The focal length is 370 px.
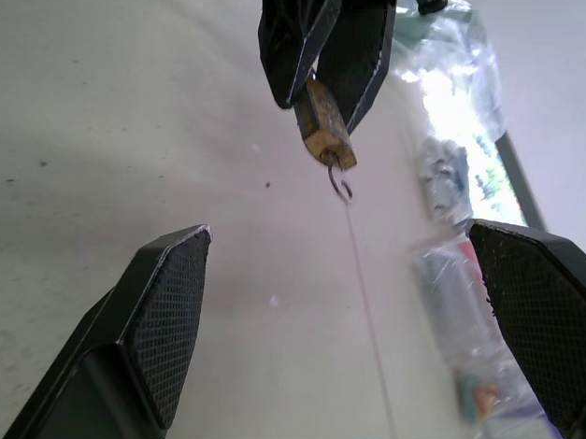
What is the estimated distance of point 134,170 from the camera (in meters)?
0.16

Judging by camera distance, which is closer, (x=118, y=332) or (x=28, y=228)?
(x=118, y=332)

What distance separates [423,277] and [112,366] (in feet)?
1.08

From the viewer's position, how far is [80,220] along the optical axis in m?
0.14

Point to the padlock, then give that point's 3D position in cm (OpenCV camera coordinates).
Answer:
(322, 120), at (0.9, -2.9, 10.8)

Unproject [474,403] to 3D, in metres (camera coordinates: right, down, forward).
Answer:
(0.165, 0.168, 0.334)

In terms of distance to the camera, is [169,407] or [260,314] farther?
[260,314]

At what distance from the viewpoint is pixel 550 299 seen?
0.07 meters

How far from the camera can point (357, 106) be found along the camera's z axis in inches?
5.10

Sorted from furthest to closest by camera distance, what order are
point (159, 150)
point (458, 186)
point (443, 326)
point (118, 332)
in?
point (458, 186), point (443, 326), point (159, 150), point (118, 332)

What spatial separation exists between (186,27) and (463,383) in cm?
36.6

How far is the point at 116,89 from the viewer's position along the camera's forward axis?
0.561 ft

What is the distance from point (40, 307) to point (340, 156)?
0.11m

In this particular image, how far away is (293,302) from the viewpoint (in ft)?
0.72

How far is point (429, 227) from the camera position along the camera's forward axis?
1.521 feet

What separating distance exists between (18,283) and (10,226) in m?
0.02

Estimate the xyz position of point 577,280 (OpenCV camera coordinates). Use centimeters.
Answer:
(4.9, 1.1, 6.3)

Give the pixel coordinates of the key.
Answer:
(339, 181)

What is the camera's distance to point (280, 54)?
104 mm
